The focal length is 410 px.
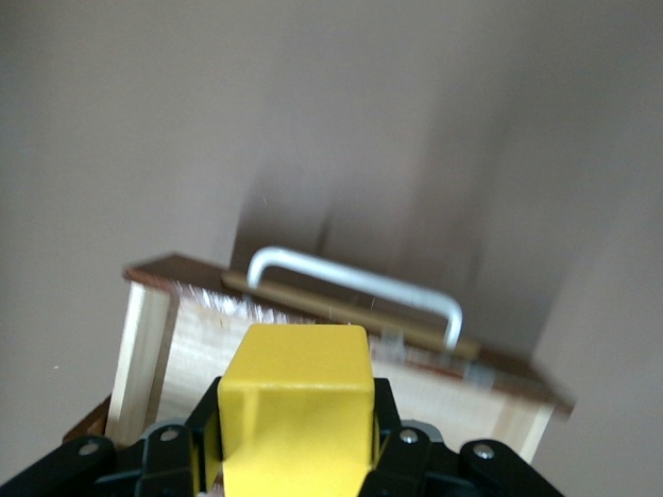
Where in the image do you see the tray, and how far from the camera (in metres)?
(148,345), 0.344 metres

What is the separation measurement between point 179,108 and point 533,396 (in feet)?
1.408

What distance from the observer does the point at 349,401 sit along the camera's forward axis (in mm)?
132

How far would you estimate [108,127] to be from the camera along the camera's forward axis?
0.458 metres

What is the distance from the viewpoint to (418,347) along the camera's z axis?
0.279 metres

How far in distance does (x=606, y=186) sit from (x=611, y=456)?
12.27 inches

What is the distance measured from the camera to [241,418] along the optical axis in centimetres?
13.4

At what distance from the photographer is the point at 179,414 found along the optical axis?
1.236 feet

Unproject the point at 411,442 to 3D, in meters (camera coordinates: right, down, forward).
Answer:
(0.022, 0.053, 0.111)

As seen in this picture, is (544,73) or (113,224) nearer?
(544,73)

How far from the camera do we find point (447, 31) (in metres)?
0.404

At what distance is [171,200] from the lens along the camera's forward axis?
0.466 meters

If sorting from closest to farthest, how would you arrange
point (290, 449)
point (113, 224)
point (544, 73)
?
point (290, 449), point (544, 73), point (113, 224)

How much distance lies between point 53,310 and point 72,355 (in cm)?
6.2

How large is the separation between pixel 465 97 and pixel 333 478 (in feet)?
1.265

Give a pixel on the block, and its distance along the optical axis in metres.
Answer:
[298,415], 0.133 metres

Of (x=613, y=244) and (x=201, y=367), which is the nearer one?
(x=201, y=367)

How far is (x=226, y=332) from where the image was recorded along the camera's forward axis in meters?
0.357

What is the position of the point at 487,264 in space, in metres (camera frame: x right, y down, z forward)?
(0.169, 0.018, 0.445)
